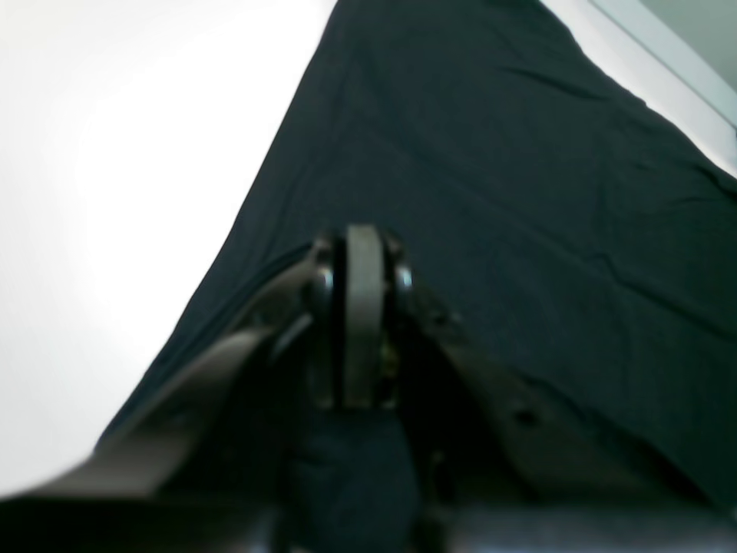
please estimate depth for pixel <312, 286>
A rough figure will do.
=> Approx. 4 inches.
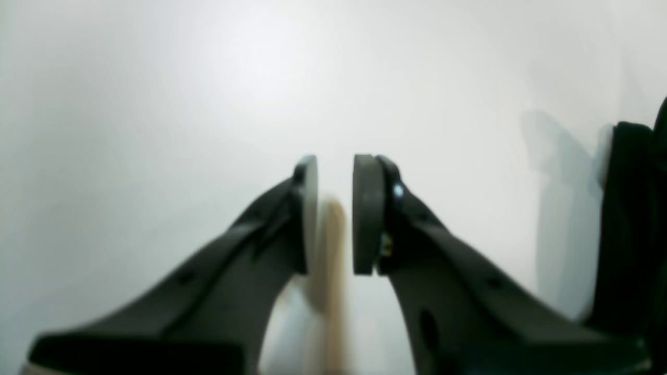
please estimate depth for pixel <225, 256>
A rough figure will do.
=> Approx. 3 inches.
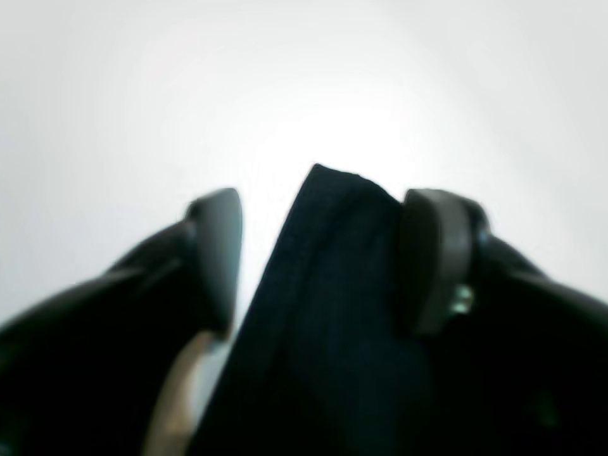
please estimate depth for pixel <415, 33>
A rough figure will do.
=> Approx. 5 inches.
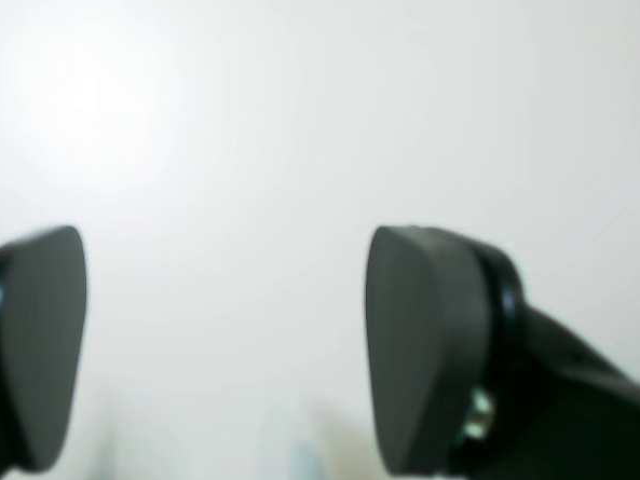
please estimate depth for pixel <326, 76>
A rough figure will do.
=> Approx. 9 inches.
